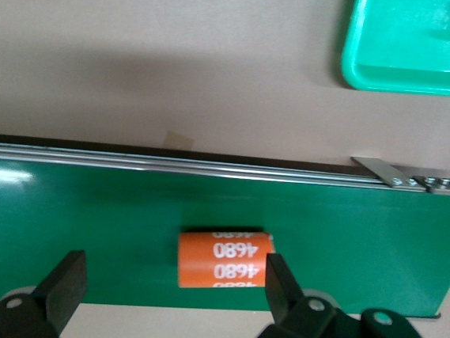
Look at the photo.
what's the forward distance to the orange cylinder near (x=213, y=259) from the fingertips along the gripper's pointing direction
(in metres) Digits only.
0.083
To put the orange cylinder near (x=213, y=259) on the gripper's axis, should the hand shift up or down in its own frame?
down
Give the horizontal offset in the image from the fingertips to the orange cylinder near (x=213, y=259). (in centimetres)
2.4 to the right
